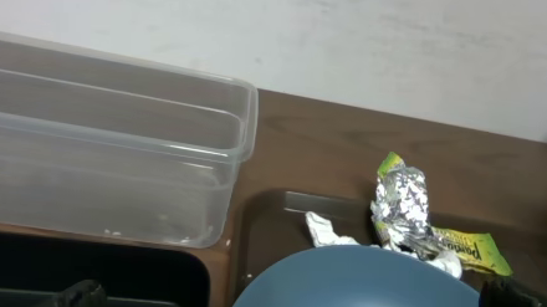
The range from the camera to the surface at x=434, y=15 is 565 millimeters.
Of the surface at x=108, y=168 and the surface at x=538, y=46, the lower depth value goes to the surface at x=108, y=168.
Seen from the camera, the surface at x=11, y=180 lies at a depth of 281 millimeters.
